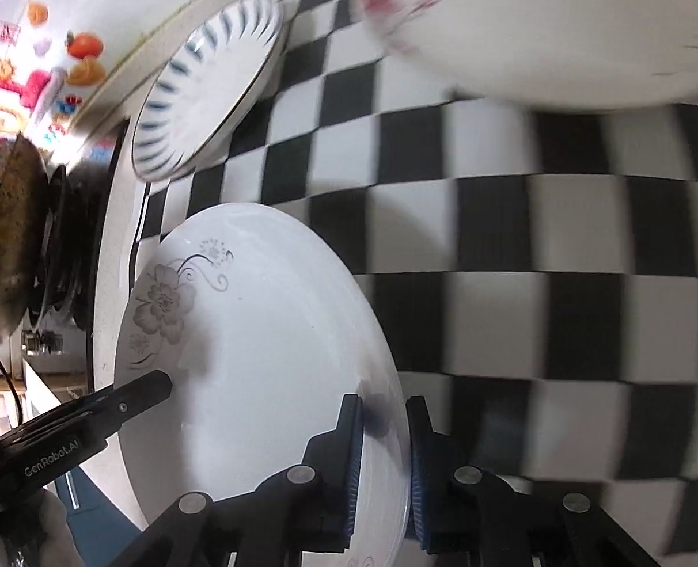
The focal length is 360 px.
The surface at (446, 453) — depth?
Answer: around 8.7 centimetres
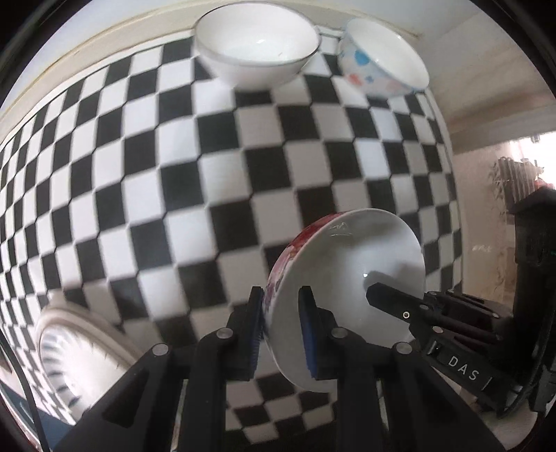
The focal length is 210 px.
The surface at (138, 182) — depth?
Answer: around 15.8 centimetres
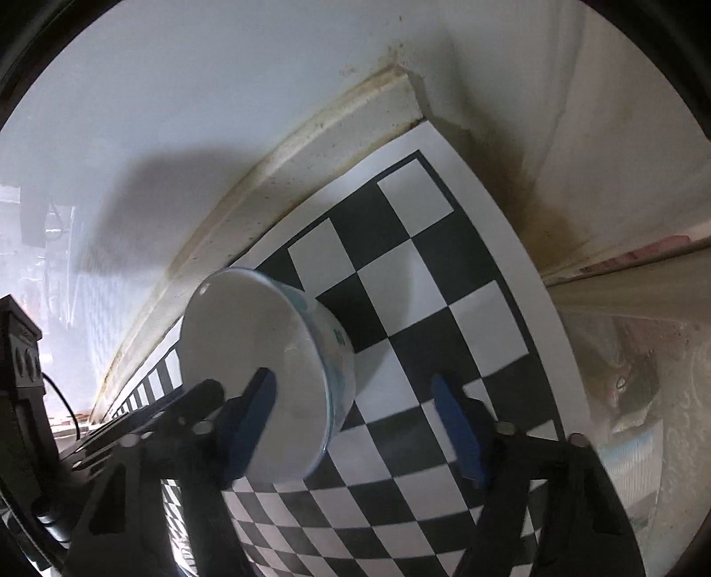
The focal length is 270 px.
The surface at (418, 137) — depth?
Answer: around 15.0 centimetres
